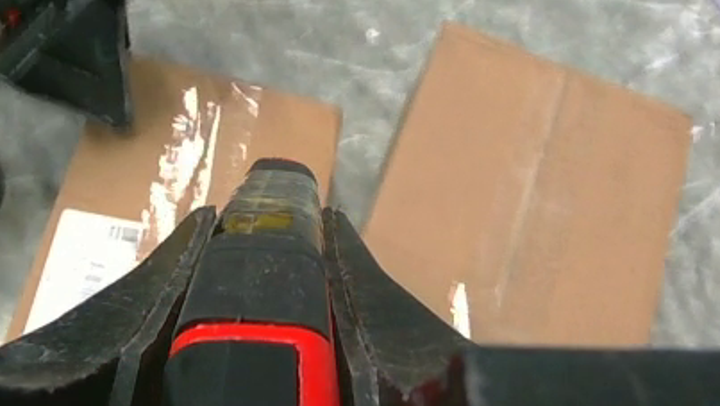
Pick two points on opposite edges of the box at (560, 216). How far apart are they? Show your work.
True size ≈ 16.0 cm
Edges: (390, 154), (663, 255)
Size in pixels = √((663 − 390)² + (255 − 154)²) = 291 px
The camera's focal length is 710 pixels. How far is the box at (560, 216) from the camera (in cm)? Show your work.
Depth = focal length × true size ÷ size in pixels = 710 × 16.0 ÷ 291 = 39.0 cm
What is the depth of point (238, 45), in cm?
53.7
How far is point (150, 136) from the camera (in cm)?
40.4
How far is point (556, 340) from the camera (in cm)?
36.6
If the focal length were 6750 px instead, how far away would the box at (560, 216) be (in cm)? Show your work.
Depth = focal length × true size ÷ size in pixels = 6750 × 16.0 ÷ 291 = 371.1 cm
